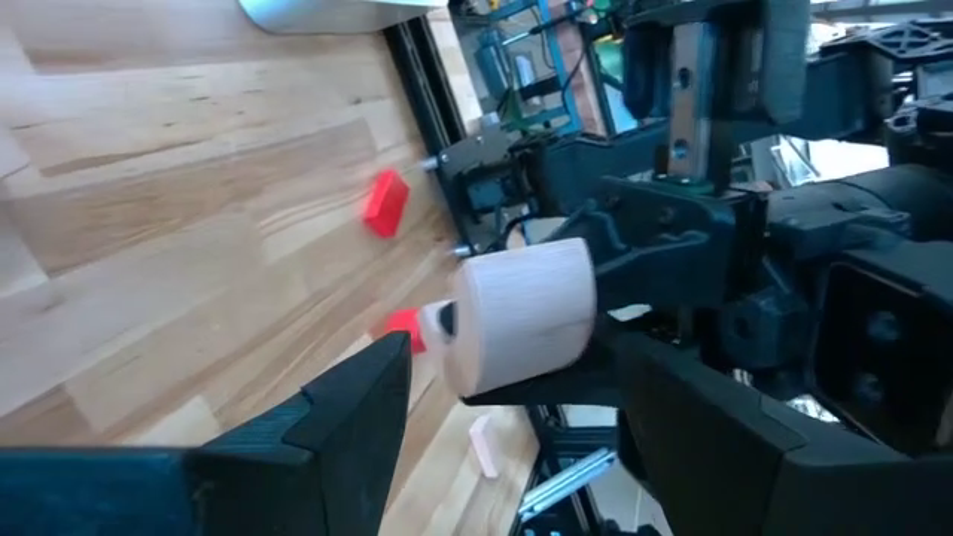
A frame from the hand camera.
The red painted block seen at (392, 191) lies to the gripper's left.
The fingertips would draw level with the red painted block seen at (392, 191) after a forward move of 0.36 meters.
